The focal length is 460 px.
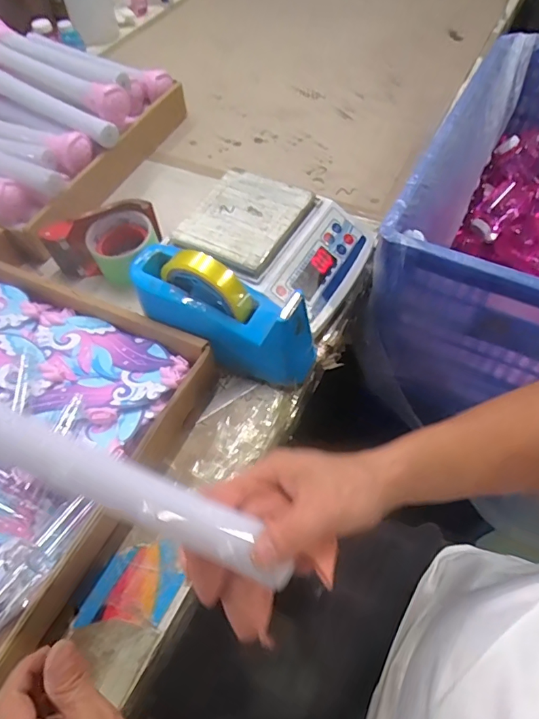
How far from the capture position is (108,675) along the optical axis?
37.0 centimetres

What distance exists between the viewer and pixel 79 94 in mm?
710

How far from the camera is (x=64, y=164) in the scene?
2.184 feet

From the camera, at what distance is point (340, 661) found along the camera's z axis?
433mm

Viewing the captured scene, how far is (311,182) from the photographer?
703mm

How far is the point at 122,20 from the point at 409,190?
35.93 inches

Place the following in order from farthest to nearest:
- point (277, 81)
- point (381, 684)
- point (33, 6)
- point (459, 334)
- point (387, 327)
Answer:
point (33, 6)
point (277, 81)
point (387, 327)
point (459, 334)
point (381, 684)

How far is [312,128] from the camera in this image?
0.77 meters

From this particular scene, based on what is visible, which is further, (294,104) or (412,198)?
(294,104)

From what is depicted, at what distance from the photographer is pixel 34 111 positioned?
73.4cm

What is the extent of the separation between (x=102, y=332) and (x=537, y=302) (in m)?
0.46

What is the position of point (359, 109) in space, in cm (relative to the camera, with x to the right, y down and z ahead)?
(15.5, -43.0, 79.4)

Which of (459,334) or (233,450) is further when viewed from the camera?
(459,334)

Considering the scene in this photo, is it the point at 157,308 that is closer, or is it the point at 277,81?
the point at 157,308

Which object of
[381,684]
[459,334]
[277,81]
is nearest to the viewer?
[381,684]

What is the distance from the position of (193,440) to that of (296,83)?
2.282 ft

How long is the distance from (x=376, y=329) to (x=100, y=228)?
15.36 inches

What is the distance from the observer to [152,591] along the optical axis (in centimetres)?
40.6

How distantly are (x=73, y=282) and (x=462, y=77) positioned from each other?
2.567 ft

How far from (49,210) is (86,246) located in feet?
0.33

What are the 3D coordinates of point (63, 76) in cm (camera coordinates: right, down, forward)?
(-32.3, -44.3, 72.3)

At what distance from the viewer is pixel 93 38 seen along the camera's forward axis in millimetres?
1033

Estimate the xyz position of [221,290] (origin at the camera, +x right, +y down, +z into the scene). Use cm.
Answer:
(-4.7, -6.7, 44.9)
